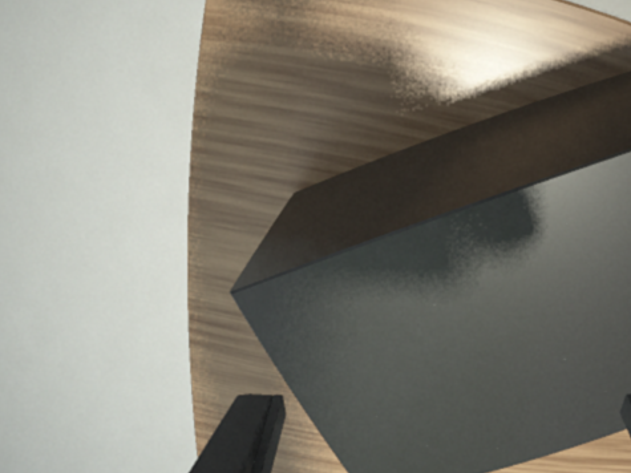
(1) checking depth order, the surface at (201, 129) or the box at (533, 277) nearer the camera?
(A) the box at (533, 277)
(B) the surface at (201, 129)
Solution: A
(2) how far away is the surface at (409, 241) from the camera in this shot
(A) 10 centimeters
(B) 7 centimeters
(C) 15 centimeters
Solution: C
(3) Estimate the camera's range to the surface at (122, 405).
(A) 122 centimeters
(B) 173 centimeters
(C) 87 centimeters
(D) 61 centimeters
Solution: A
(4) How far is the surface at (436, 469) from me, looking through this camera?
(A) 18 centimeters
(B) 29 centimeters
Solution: A
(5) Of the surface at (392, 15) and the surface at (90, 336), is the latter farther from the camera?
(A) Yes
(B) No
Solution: A
